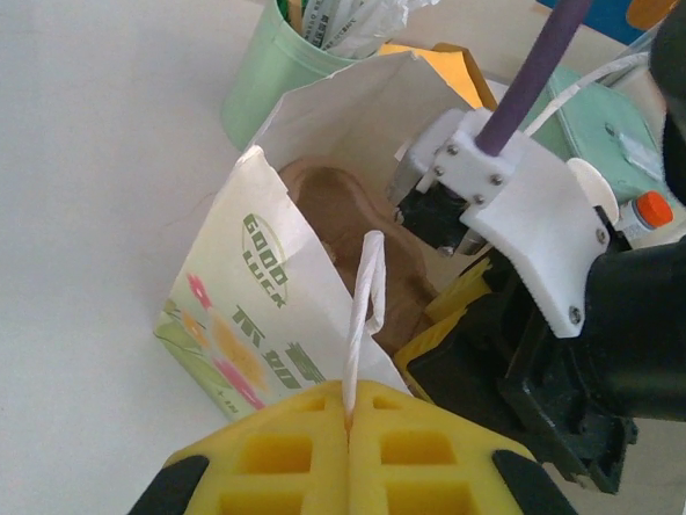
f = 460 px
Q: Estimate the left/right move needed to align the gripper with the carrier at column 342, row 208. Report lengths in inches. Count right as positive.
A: -0.1
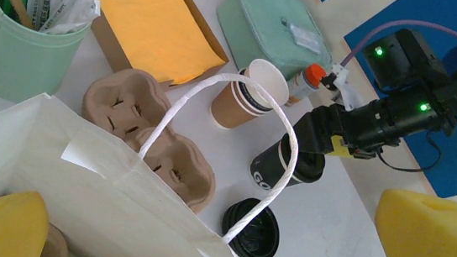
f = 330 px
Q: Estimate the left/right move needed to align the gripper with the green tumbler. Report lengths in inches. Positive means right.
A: -8.0
